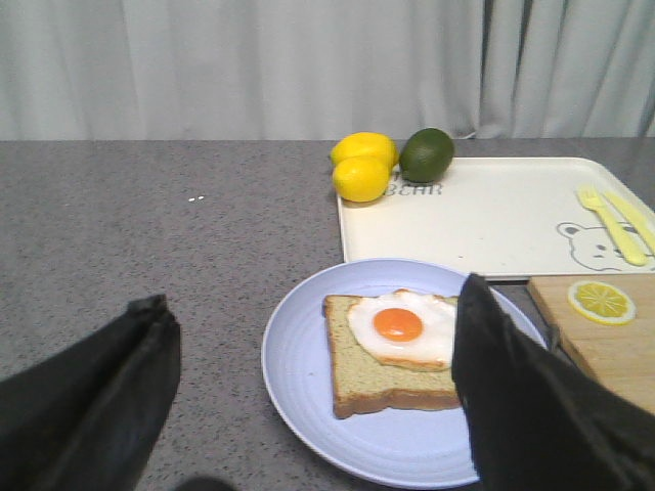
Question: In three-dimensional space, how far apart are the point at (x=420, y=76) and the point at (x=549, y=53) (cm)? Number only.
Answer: 19.2

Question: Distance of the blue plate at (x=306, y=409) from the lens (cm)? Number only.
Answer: 37.3

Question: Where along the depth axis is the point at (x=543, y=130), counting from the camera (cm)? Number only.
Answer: 82.4

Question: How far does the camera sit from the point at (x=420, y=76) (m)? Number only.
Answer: 0.759

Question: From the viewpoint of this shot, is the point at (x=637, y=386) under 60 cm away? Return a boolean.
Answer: True

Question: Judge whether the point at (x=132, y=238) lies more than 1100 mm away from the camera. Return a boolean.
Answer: False

